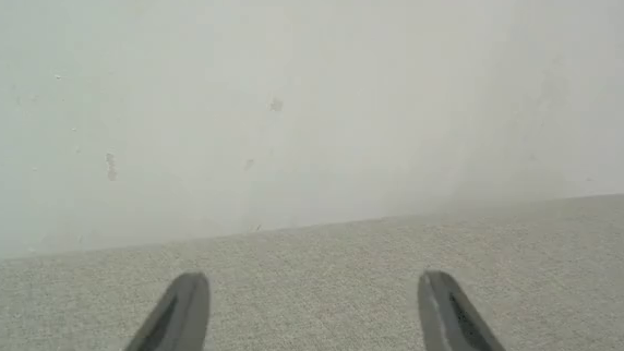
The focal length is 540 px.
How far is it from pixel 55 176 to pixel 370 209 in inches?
10.88

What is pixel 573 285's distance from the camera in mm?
322

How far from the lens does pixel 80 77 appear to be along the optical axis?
1.191 feet

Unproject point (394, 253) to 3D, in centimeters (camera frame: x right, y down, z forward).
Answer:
(5.1, 4.8, 33.0)

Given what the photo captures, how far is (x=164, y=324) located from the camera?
9.2cm

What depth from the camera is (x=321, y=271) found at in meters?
0.298

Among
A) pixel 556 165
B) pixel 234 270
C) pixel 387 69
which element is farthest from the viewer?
pixel 556 165

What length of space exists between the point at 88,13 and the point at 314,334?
0.247m

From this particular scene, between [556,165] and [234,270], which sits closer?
[234,270]

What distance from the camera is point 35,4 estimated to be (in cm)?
33.3

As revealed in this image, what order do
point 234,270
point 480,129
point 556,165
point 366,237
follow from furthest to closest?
point 556,165
point 480,129
point 366,237
point 234,270

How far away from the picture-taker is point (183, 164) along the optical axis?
0.421m

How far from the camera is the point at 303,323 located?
0.248 metres

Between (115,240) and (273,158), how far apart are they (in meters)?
0.140

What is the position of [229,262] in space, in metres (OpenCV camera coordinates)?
(-0.046, 0.049, 0.304)

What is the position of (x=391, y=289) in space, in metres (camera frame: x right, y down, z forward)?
(0.043, 0.062, 0.287)

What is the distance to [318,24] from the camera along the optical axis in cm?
41.6

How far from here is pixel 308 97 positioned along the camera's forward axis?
1.446 feet

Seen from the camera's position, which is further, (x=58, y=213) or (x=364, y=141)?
(x=364, y=141)

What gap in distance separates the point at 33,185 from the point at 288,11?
21.8 cm

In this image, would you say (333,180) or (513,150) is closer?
(333,180)

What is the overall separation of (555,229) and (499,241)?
0.070 metres

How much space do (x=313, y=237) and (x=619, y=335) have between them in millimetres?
184
